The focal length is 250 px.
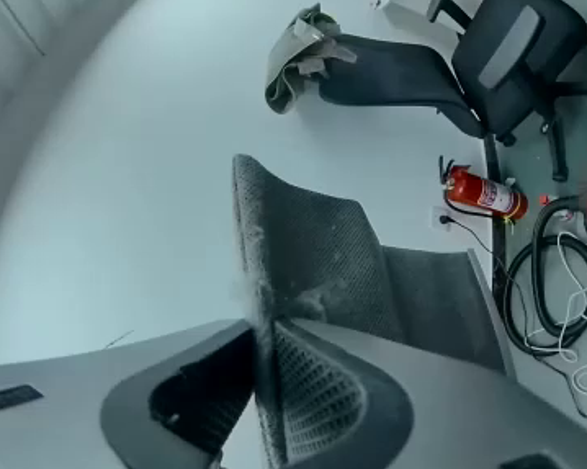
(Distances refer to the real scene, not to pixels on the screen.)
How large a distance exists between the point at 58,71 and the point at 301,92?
4.373 feet

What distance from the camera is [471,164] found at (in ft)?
3.466

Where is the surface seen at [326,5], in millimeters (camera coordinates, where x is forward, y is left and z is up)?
(1112, -241, 1350)

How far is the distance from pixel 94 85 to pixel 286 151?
0.999 meters

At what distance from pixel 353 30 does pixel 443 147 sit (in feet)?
2.671

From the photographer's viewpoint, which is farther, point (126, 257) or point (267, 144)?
point (267, 144)

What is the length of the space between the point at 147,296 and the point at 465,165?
4.429 ft

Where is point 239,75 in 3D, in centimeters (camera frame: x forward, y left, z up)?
(93.7, 22.8, 70.1)

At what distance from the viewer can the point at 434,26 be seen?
1241mm

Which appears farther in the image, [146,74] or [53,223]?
[146,74]

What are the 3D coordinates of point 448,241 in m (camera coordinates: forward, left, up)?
(0.966, -0.643, -0.042)

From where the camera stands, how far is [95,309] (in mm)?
724

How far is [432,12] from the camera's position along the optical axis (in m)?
0.719

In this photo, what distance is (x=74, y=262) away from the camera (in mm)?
726

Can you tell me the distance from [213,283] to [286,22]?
4.421ft

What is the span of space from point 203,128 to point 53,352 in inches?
42.68

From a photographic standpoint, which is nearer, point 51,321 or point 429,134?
point 51,321

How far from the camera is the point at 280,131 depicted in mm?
921

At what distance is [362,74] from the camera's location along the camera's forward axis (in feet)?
2.397

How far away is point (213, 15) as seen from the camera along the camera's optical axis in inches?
38.62

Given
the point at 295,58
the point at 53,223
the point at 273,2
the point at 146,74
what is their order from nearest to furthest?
the point at 295,58 < the point at 53,223 < the point at 146,74 < the point at 273,2

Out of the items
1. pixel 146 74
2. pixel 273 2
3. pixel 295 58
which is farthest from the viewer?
pixel 273 2

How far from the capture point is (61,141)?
2.488 feet
